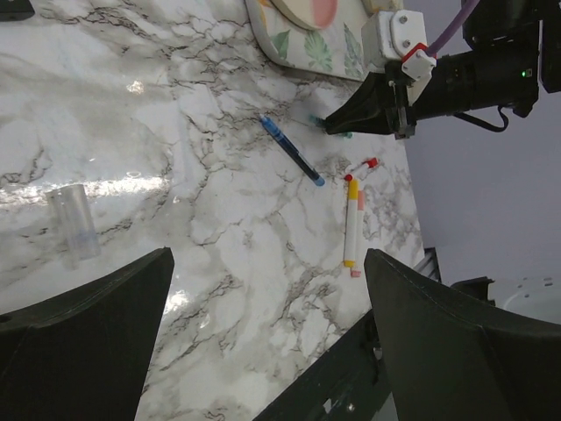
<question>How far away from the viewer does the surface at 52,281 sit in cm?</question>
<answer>17.5 centimetres</answer>
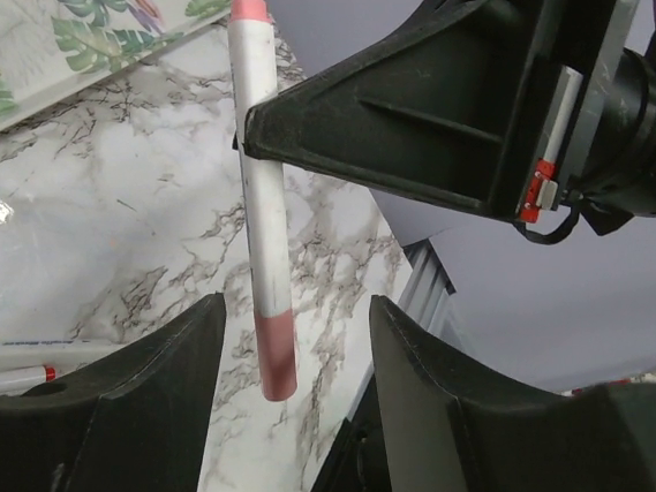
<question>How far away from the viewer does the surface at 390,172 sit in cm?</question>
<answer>14.3 centimetres</answer>
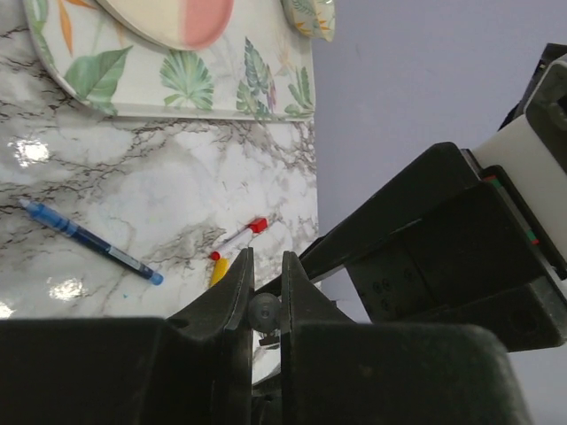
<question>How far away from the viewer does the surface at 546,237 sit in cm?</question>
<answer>12.4 centimetres</answer>
